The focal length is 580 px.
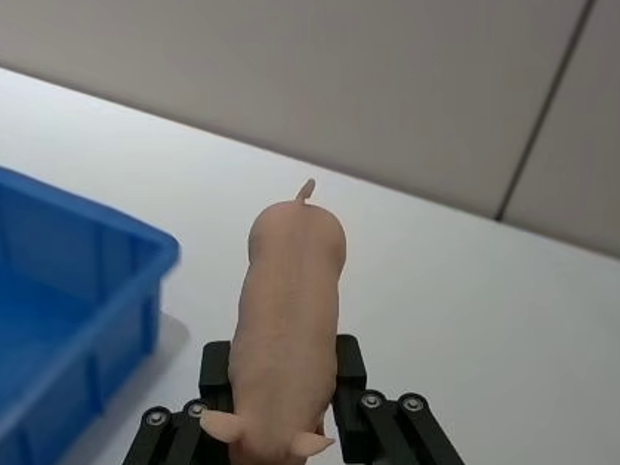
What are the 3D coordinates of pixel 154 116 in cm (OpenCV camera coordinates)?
(-15.5, -11.6, 56.7)

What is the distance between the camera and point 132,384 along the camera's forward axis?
0.32m

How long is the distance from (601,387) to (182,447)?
0.32 metres

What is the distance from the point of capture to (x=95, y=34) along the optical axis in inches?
21.57

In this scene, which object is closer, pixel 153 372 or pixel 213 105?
pixel 153 372

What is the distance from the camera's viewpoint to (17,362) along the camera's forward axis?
1.023 feet

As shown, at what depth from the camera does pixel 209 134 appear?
55.4cm

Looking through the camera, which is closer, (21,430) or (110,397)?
(21,430)

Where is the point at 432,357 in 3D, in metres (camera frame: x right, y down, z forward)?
(0.076, 0.078, 0.373)

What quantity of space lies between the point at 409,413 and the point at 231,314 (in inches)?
9.28

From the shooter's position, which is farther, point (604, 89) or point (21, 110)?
point (21, 110)

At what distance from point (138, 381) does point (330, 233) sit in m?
0.20

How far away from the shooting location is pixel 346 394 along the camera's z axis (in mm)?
156

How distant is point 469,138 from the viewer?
488 millimetres

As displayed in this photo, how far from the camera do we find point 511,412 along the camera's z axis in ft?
1.14

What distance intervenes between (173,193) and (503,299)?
264mm

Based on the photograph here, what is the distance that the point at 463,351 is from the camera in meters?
0.38
